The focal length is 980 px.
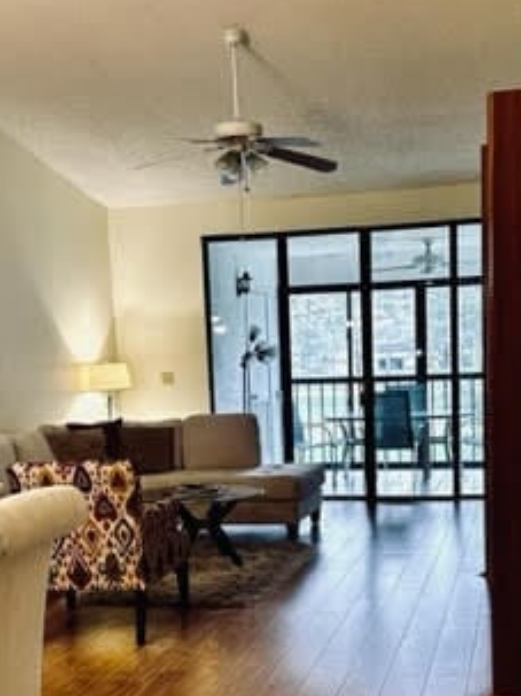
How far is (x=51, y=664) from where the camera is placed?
4.16m

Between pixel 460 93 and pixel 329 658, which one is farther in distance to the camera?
pixel 460 93

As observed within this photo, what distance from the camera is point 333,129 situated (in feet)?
23.8

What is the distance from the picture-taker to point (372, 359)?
8.71 meters

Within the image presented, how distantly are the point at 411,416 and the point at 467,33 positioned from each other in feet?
12.1

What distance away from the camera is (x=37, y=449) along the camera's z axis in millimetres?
6867

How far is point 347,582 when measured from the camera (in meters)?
5.47

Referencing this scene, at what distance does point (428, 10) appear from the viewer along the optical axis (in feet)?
18.2

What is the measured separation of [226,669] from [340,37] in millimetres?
3657

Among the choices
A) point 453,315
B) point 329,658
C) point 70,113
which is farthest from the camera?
point 453,315

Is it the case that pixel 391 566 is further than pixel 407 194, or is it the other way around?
pixel 407 194

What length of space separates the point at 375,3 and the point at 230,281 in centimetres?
391

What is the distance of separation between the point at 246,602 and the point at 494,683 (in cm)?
190

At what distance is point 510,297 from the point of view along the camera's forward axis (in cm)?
340

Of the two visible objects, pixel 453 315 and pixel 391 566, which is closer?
pixel 391 566

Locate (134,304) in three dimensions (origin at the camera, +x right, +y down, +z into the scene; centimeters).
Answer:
(-116, -38, 920)

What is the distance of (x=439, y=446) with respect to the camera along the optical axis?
857cm

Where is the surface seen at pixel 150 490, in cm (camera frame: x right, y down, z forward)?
(-75, 97, 666)

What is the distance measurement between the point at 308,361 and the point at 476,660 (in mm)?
5170

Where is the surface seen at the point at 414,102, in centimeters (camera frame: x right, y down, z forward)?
(103, -161, 678)

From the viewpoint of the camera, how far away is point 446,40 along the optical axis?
19.3 ft

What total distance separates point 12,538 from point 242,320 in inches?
278

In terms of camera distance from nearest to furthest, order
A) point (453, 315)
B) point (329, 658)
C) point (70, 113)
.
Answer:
point (329, 658)
point (70, 113)
point (453, 315)
